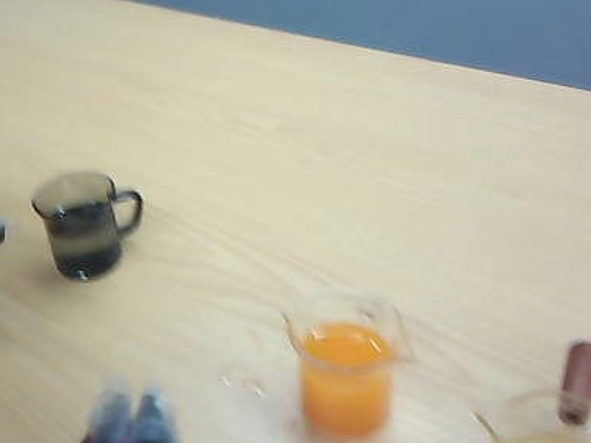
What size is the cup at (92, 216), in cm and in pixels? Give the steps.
Actual size ≈ 7.6 cm
Edges: (75, 172), (112, 266)
Size in the image = sqrt((112 - 75)^2 + (266 - 172)^2) = 101 px
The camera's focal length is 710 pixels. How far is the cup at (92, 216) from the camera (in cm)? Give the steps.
Depth = focal length * actual size / size in the image = 710 * 7.6 / 101 = 53.4 cm
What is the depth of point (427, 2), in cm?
162.6
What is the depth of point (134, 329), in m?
0.471
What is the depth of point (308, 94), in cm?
71.2
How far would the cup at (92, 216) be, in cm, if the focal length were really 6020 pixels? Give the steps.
Depth = focal length * actual size / size in the image = 6020 * 7.6 / 101 = 453.0 cm
